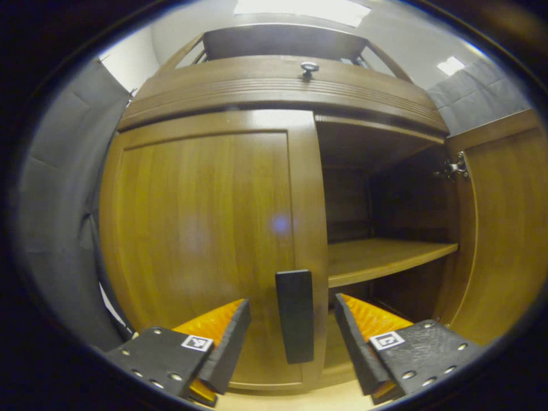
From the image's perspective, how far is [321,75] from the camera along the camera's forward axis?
359 mm

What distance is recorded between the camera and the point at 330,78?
359 millimetres

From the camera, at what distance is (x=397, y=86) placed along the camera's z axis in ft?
1.242

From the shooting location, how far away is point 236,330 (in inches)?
3.59

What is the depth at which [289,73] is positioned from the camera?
1.142ft

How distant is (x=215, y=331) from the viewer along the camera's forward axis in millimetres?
83

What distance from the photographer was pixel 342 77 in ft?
1.194

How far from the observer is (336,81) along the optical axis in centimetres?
35.9
